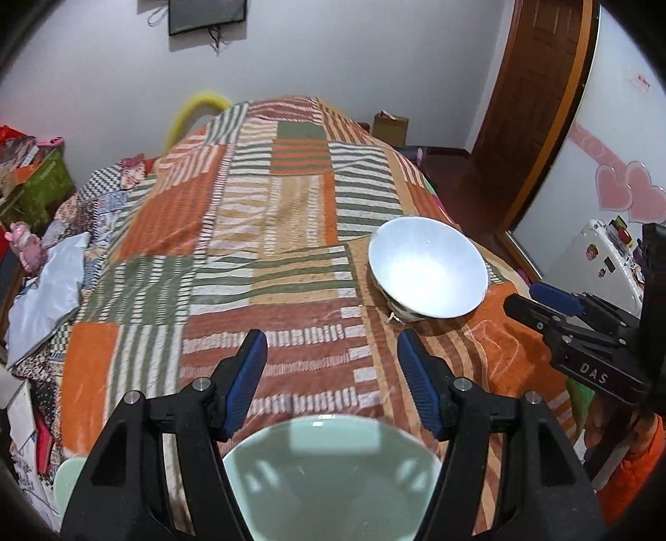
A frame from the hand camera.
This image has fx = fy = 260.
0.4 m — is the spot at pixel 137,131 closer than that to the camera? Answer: No
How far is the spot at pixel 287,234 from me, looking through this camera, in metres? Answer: 0.379
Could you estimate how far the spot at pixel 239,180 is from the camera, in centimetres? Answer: 41.4
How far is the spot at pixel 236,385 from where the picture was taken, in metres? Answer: 0.079
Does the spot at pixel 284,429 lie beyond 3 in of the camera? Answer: Yes
